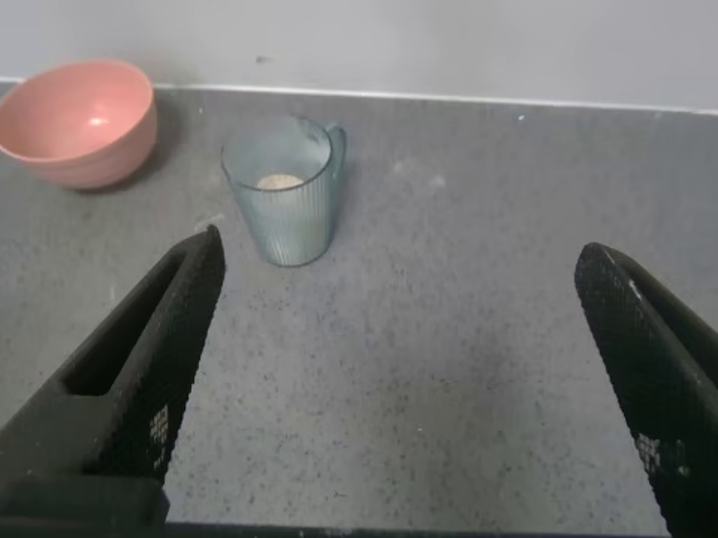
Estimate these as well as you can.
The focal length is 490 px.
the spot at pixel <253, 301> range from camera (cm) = 42
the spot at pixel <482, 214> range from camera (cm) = 47
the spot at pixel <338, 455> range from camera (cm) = 34
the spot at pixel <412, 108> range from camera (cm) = 56
